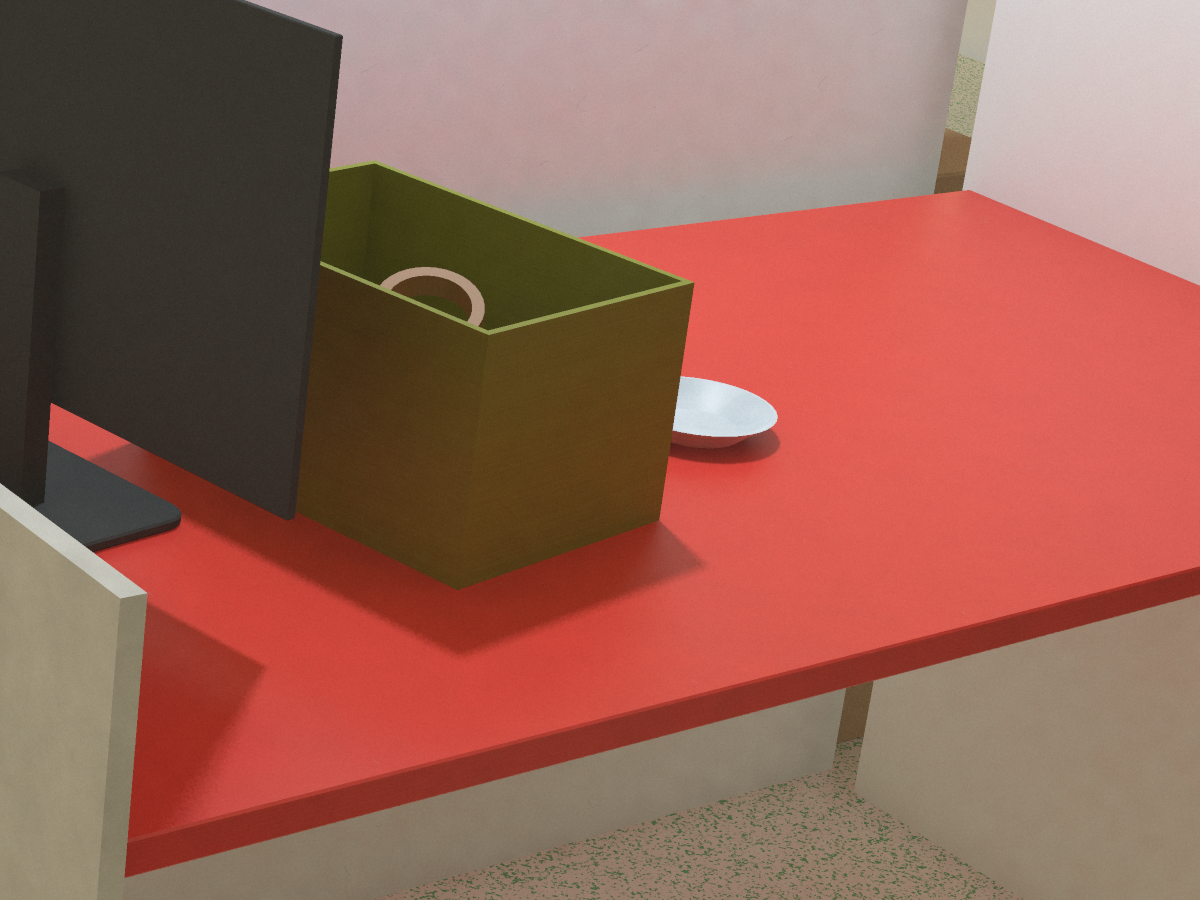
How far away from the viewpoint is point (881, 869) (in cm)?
386.5

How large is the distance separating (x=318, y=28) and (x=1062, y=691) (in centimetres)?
188.7

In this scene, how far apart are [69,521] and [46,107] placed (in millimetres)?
334

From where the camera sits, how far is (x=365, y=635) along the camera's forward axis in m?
2.308

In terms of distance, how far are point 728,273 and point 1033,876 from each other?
1002 millimetres

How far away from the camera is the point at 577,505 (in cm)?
249.9

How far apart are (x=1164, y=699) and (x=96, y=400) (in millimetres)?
1680

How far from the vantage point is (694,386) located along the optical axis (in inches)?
113.23

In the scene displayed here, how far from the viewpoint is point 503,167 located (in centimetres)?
333.5

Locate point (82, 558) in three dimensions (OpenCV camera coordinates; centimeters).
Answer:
(-33.5, 7.0, 192.7)

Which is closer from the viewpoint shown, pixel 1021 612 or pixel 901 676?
pixel 1021 612

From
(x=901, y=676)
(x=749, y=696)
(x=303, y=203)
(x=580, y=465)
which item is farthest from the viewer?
(x=901, y=676)

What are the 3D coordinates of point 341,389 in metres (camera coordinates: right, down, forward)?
(-0.212, -0.050, 2.449)

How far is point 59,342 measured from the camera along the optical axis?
238.8cm

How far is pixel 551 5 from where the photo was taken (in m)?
3.293

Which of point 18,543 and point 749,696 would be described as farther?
point 749,696

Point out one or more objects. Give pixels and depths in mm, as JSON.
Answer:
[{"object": "plate", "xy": [718, 414], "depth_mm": 2854}]

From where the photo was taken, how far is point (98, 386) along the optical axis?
2366 mm
